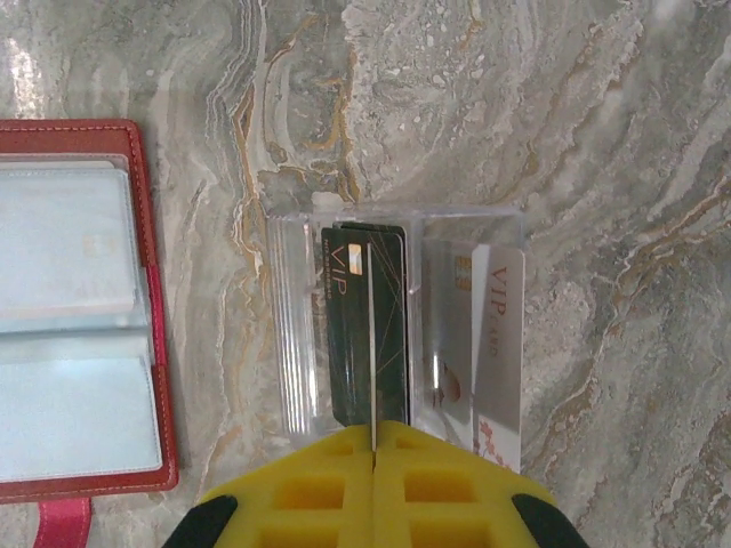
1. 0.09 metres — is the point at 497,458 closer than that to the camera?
no
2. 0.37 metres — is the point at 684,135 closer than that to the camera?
yes
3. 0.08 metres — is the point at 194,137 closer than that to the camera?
no
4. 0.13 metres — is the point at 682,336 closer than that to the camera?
no
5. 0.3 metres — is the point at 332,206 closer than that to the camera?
yes
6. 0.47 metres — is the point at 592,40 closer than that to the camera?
yes
